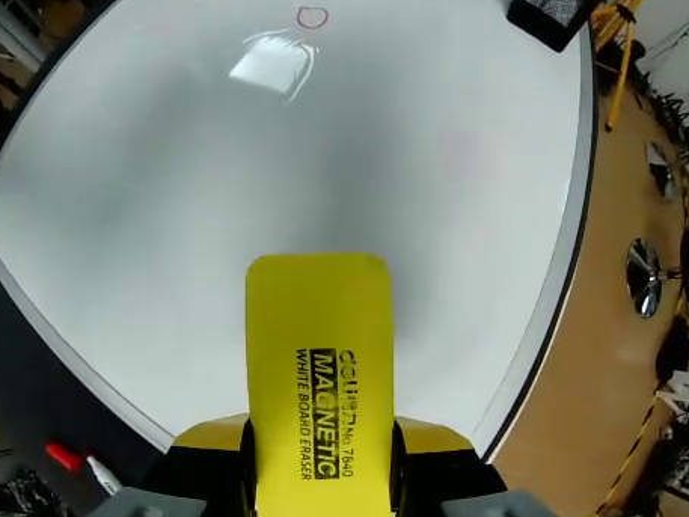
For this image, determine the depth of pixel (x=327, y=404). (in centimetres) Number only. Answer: 8.7
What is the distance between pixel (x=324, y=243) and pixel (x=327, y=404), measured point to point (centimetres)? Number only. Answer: 11.5
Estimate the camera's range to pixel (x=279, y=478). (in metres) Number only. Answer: 0.078
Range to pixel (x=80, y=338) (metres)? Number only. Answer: 0.173
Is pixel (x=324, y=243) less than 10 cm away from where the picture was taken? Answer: no
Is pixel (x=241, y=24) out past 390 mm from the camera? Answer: no
